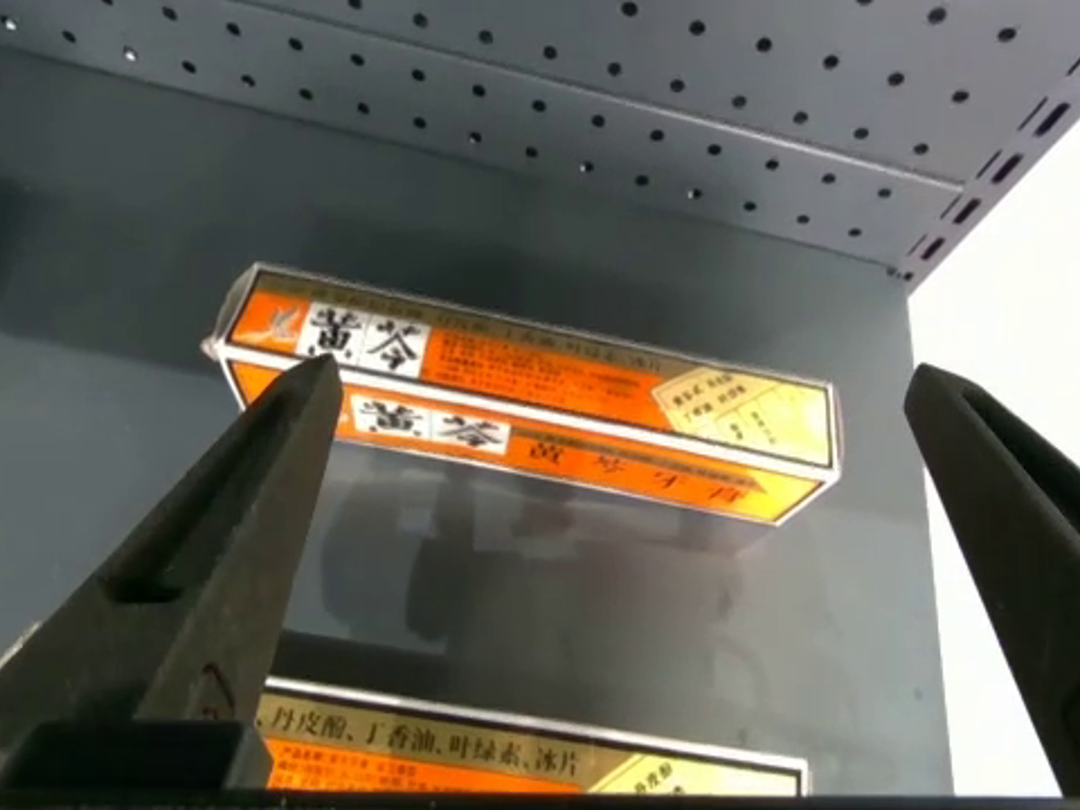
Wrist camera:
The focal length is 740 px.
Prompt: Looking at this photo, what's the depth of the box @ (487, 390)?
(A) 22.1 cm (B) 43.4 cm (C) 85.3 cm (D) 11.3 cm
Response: A

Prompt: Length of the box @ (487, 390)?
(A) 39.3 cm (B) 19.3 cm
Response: B

